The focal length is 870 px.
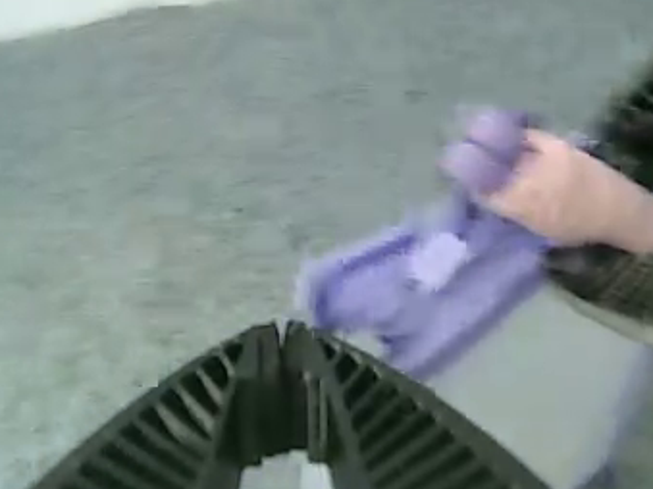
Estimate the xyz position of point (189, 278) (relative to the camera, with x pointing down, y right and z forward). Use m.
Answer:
(0.017, -0.068, 0.438)

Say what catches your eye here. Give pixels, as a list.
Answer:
- pouch (497,320)

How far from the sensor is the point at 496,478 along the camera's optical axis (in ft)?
0.31

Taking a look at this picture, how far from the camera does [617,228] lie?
149mm

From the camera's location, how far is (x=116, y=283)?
0.44m

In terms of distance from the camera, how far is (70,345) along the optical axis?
42.3 centimetres

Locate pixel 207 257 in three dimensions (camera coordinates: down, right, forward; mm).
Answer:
(6, -61, 444)

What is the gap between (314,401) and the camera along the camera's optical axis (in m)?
0.12

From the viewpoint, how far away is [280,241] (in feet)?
1.46

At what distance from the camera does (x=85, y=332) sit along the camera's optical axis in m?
0.43

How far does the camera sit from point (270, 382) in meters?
0.12
